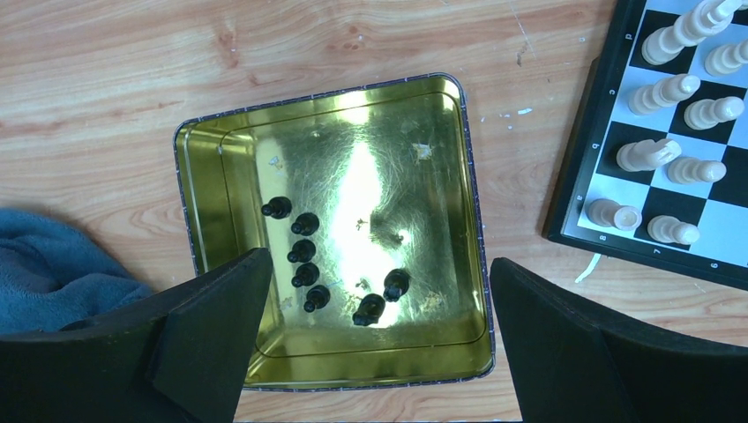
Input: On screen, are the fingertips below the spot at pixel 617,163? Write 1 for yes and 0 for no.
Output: 1.
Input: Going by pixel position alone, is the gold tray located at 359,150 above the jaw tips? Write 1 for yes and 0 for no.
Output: 1.
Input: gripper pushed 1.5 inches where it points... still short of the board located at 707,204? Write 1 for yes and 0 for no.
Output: 1
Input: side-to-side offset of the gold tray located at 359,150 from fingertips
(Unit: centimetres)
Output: Probably 1.6 centimetres left.
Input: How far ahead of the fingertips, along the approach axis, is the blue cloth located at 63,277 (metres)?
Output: Estimated 0.060 metres.
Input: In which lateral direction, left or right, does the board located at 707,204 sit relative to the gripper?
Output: The board located at 707,204? right.
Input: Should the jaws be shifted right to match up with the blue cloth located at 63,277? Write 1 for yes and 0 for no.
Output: 0
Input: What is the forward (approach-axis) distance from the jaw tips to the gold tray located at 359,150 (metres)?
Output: Something like 0.116 metres.
